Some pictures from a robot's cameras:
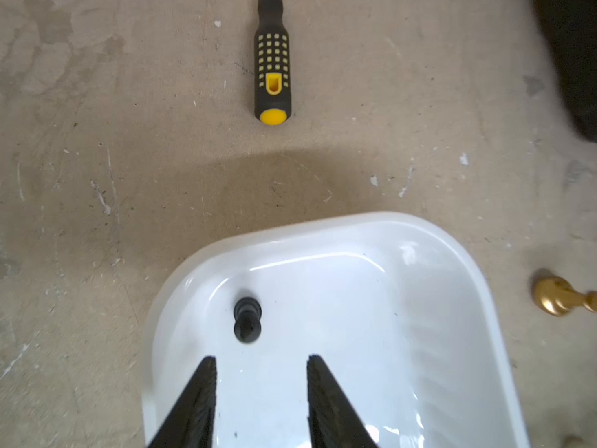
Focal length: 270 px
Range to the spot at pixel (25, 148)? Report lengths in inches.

Somewhere near 7 inches.

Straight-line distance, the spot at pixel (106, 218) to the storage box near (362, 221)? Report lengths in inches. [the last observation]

It comes to 7 inches.

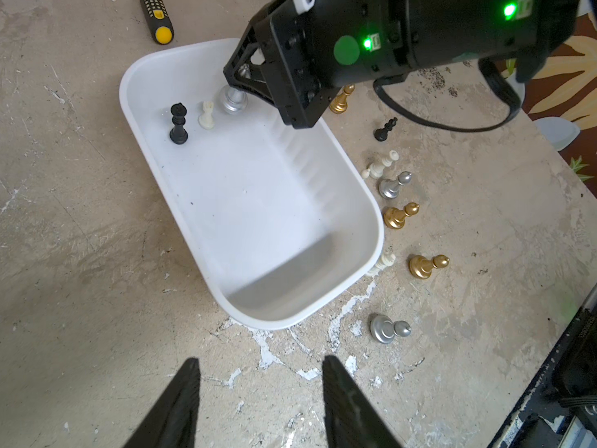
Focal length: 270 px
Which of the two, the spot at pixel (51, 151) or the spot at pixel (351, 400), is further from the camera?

The spot at pixel (51, 151) is more distant.

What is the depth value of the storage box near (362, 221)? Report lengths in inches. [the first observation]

It's roughly 5 inches from the lens.

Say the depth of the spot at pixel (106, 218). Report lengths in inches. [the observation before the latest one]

Approximately 7 inches.

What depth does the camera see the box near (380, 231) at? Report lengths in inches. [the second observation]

Close to 10 inches.

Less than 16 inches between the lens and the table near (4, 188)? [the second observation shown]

yes

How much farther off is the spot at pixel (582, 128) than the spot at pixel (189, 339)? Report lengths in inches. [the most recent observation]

Something like 13 inches.

